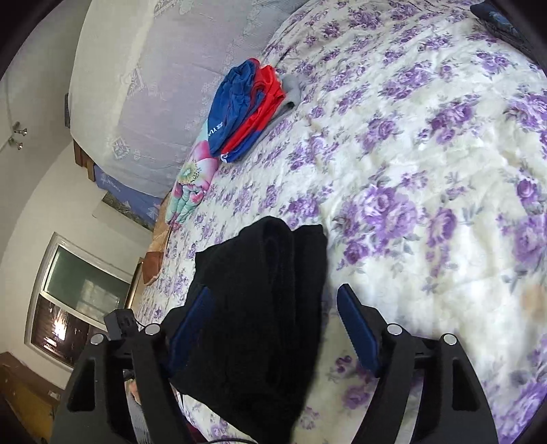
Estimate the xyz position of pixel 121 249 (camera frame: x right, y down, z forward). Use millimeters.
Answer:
(-1446, 156, 1596)

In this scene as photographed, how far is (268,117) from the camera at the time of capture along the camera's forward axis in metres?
0.41

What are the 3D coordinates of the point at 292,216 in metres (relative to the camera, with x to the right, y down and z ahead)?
(0.018, -0.017, 0.212)

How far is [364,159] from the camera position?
162mm

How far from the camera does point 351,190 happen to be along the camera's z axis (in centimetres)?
16.1

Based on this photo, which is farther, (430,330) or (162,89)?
(162,89)

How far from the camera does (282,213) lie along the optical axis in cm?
22.7

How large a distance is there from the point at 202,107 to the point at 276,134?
2.063ft

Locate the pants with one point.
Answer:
(260, 307)

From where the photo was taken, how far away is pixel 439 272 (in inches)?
3.12

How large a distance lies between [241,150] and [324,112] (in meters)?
0.26

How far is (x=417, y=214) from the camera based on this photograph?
0.337 feet

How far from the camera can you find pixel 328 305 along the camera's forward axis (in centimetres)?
13.2

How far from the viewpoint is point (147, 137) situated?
89.7cm

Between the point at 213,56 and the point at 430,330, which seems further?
the point at 213,56

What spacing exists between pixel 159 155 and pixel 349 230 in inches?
47.43

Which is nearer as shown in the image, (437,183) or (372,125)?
(437,183)

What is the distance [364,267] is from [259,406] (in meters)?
0.12
